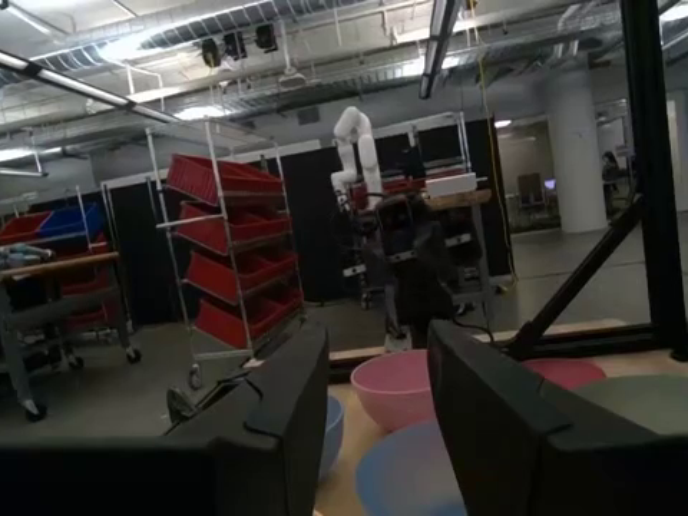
Query: the camera and pixel (36,258) more than 700 centimetres apart?
A: No
B: Yes
Result: A: No
Query: Pixel (232,69): more than 200 centimetres from the lens or not?
A: No
B: Yes
Result: B: Yes
Query: For pixel (619,402) and pixel (598,188), whose distance to the camera is larger?
A: pixel (598,188)
B: pixel (619,402)
Result: A: pixel (598,188)
Query: Give the 3D distance separating pixel (36,258) and pixel (619,402).
A: 840 centimetres
B: 574 centimetres
C: 1231 centimetres
D: 392 centimetres
Result: D: 392 centimetres
